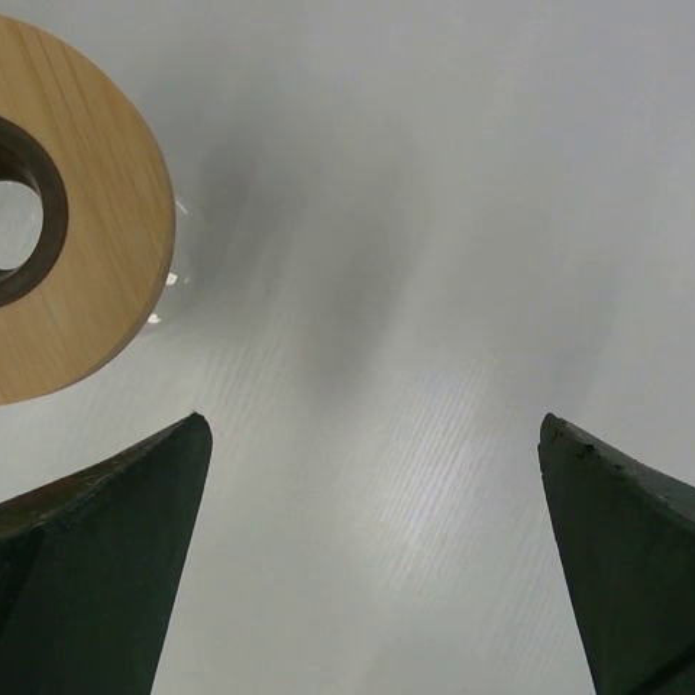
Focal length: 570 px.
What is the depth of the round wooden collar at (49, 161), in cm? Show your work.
True size ≈ 10.9 cm
Edge pixels: (49, 35), (49, 391)
Apparent size = 391 - 35 = 356 px
Distance from the camera = focal length × true size / apparent size = 570 × 10.9 / 356 = 17.5 cm
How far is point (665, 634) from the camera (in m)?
0.084
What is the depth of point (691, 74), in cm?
33.8
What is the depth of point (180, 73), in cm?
31.1
